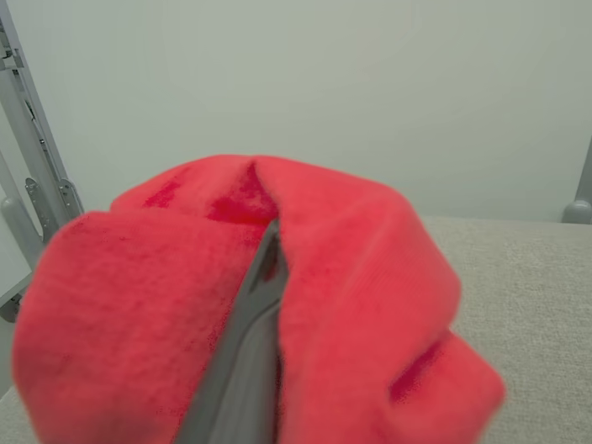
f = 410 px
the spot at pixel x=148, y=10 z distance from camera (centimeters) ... 65
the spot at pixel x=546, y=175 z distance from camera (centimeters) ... 63
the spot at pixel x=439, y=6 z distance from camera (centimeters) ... 55
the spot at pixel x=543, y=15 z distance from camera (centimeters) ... 53
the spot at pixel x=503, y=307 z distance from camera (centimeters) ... 28
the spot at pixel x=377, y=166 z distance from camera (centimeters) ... 69
